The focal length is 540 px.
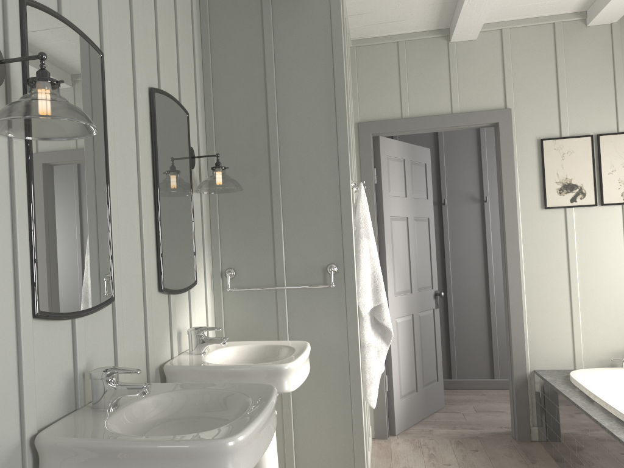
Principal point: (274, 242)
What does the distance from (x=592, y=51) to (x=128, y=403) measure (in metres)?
3.57

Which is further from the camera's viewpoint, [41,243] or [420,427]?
[420,427]

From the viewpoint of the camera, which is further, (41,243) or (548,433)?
(548,433)

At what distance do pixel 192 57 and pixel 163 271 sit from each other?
1199 mm

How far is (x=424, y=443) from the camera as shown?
141 inches

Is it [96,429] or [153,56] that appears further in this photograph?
[153,56]

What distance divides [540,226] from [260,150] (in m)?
1.98

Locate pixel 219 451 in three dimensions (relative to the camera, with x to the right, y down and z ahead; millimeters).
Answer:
(-127, 478, 1233)

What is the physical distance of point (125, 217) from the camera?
1928mm

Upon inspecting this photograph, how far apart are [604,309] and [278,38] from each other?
2657 mm

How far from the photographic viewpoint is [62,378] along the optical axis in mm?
1503

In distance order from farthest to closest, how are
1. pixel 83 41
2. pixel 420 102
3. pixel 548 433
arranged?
pixel 420 102
pixel 548 433
pixel 83 41

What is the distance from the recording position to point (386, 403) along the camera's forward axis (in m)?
3.74

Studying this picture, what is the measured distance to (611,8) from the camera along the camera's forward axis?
3244 mm

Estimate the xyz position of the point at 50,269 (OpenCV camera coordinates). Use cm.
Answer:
(-60, 7, 145)

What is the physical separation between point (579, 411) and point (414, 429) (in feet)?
4.41

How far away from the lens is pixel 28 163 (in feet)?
4.52

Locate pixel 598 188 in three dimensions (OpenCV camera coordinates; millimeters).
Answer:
(2095, -348, 3477)

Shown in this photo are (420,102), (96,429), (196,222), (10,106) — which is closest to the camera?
(10,106)

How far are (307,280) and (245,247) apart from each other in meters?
0.37

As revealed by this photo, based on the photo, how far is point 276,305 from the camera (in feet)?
9.30

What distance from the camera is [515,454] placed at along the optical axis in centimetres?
333

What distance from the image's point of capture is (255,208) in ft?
9.39
